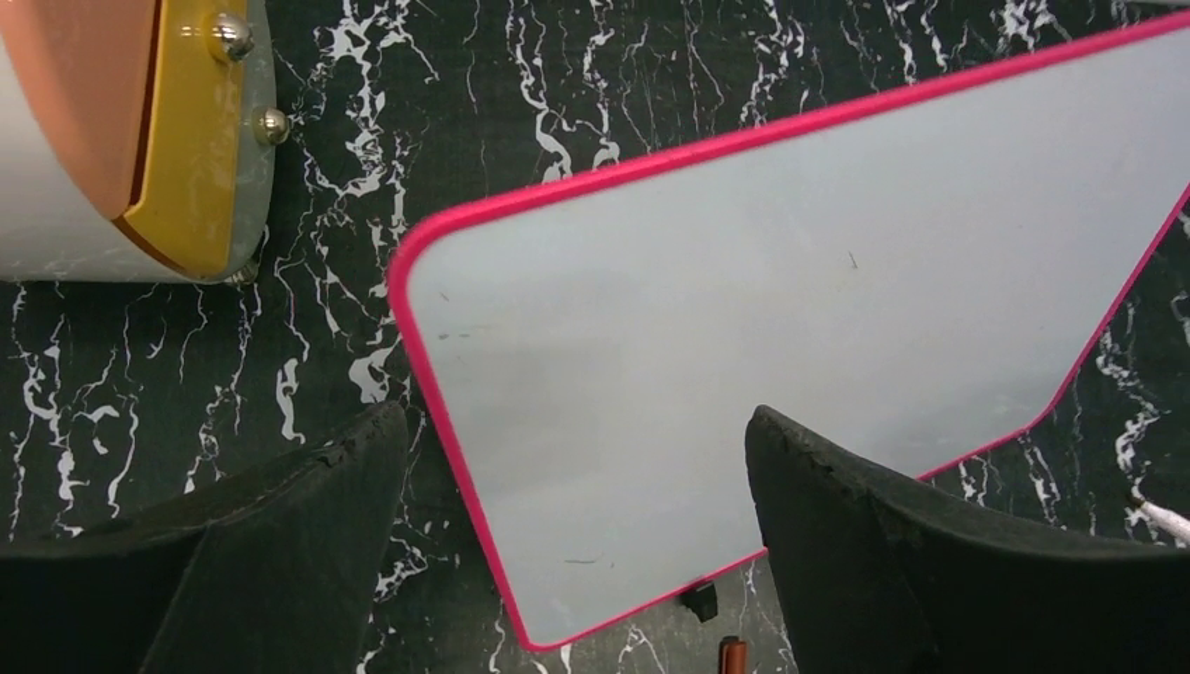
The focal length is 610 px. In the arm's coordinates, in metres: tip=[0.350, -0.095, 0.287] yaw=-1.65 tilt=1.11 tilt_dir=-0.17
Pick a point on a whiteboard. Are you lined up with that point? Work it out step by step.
Whiteboard: at (853, 266)
Spot straight below the gripper: (533, 440)
Gap right in the image ≈ 0.132 m
Gap up in the image ≈ 0.073 m
Image right, in the arm's axes = (cos(yaw), sin(yaw)) = (cos(-1.65), sin(-1.65)) = (-0.079, -0.997)
Image up, in the arm's axes = (-sin(yaw), cos(yaw)) = (0.997, -0.079)
Move = gap right × image right + gap up × image up = 0.132 × (-0.079, -0.997) + 0.073 × (0.997, -0.079) = (0.062, -0.137) m
Goal = tip + move = (0.350, -0.095) + (0.062, -0.137) = (0.412, -0.232) m
Distance to move = √(0.062² + (-0.137)²) = 0.150 m
Lined up (within 0.02 m)? 0.150 ≥ 0.02, so no
